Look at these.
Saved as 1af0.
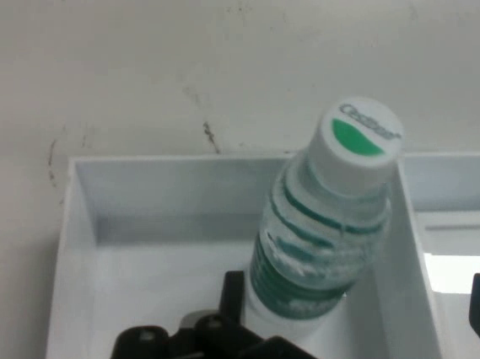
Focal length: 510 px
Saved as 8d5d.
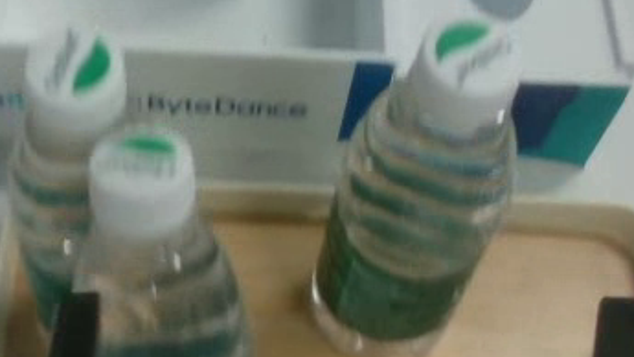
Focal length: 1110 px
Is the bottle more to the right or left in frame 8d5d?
right

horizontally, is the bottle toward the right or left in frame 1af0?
right

